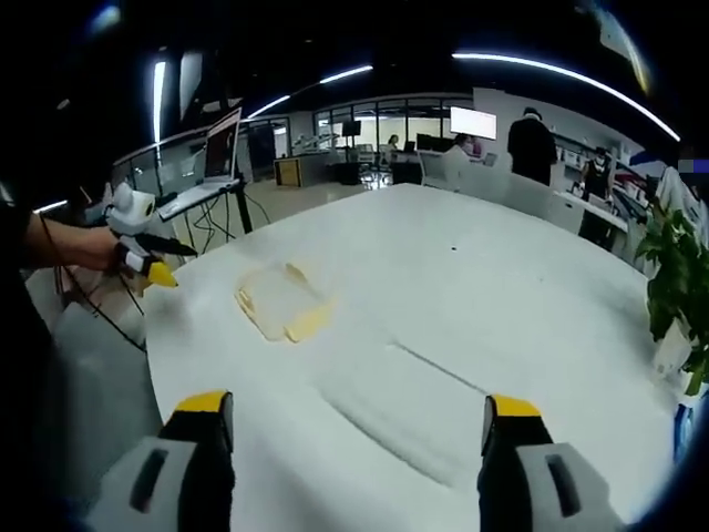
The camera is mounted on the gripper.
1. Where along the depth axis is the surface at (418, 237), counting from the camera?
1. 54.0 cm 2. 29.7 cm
1
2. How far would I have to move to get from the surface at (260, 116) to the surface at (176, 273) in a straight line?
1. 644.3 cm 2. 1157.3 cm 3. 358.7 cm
1
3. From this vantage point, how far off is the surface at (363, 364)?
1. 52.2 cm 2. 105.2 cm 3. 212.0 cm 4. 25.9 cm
4
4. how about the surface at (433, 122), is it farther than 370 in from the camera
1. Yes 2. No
2
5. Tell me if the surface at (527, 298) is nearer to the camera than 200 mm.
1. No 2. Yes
1
